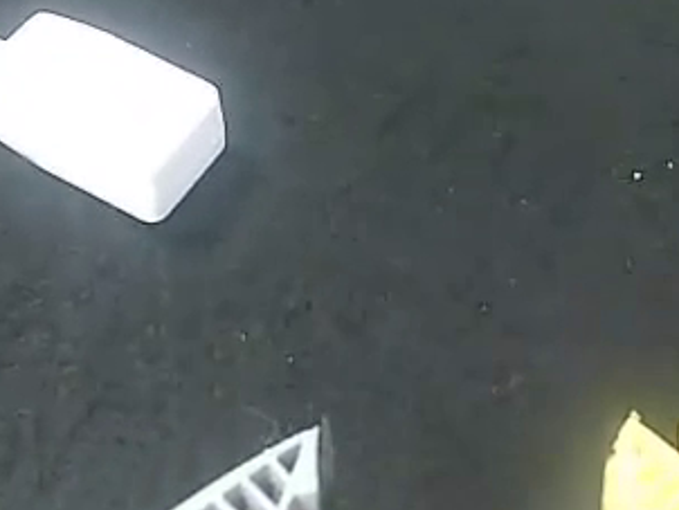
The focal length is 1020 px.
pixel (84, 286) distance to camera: 0.217 metres
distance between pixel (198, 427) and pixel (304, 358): 0.025 metres
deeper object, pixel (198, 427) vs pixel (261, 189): pixel (261, 189)
